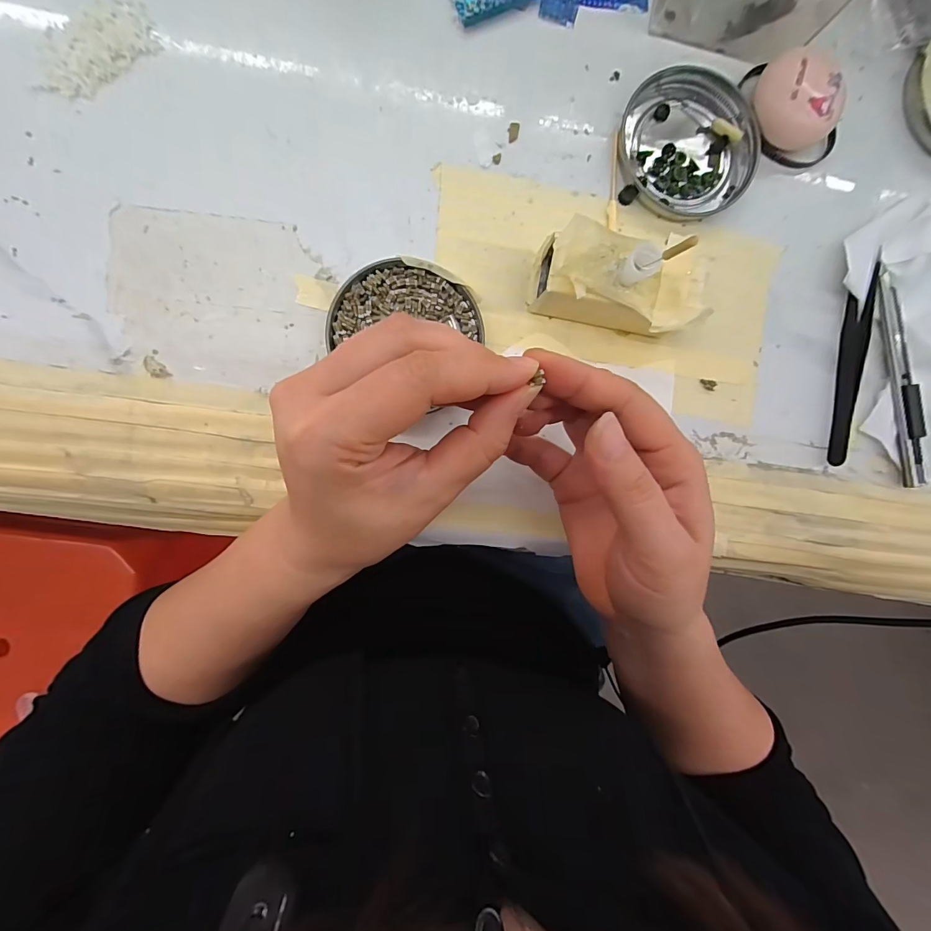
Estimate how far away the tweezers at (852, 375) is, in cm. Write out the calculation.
Opposite edges: (877, 258), (842, 464)
True size across the view ≈ 12.2 cm
Size in pixels = √((877 - 842)² + (464 - 258)²) = 209 px
Focal length ≈ 420 px
Distance = focal length × true size / size in pixels = 420 × 12.2 / 209 = 24.5 cm
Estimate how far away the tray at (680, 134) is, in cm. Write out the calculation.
Opposite edges: (687, 65), (687, 221)
True size across the view ≈ 8.8 cm
Size in pixels = 221 - 65 = 156 px
Distance = focal length × true size / size in pixels = 420 × 8.8 / 156 = 23.7 cm
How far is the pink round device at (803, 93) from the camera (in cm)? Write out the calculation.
Opposite edges: (798, 47), (798, 152)
True size across the view ≈ 5.8 cm
Size in pixels = 152 - 47 = 105 px
Distance = focal length × true size / size in pixels = 420 × 5.8 / 105 = 23.2 cm
